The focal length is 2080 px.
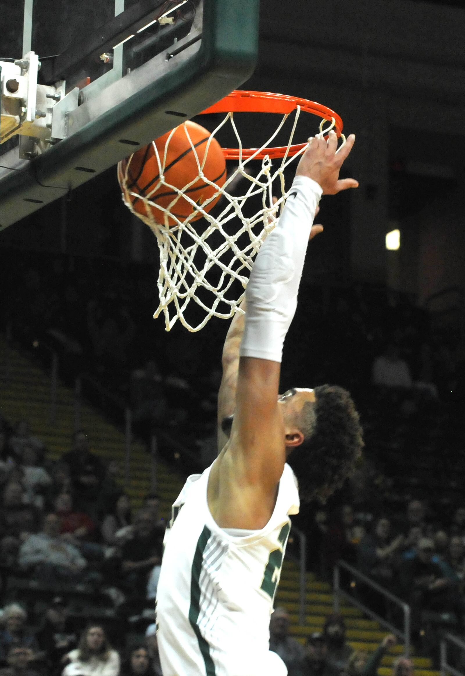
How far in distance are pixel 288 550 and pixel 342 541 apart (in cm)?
165

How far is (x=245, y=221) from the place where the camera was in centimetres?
593

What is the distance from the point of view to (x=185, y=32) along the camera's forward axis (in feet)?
14.4

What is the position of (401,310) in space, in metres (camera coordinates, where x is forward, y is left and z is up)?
(27.13, -2.21, 0.36)

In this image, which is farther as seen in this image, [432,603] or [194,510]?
[432,603]

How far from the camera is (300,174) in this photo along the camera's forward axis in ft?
15.7

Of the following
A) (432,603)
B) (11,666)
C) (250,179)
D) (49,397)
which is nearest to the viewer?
(250,179)

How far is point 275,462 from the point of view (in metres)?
4.44

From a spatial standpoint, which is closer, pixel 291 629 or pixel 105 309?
pixel 291 629

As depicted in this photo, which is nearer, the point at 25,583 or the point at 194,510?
the point at 194,510

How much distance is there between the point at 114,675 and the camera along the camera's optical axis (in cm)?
1276

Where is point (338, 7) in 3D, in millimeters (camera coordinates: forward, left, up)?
(23747, -1208, 3785)

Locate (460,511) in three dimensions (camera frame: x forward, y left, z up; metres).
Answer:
(19.95, -2.19, -1.67)

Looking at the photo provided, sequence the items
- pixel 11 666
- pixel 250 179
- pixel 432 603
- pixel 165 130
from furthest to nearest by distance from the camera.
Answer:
pixel 432 603, pixel 11 666, pixel 250 179, pixel 165 130

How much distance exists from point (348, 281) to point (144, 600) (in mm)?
12703

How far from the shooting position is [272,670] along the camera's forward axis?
458 cm

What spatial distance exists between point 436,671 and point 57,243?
39.9ft

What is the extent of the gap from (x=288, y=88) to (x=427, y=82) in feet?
6.59

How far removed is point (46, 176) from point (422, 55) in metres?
20.3

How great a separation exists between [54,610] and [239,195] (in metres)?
3.99

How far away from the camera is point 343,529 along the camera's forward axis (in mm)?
18702

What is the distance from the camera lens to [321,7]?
23777 millimetres

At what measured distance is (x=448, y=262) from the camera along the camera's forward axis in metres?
29.1
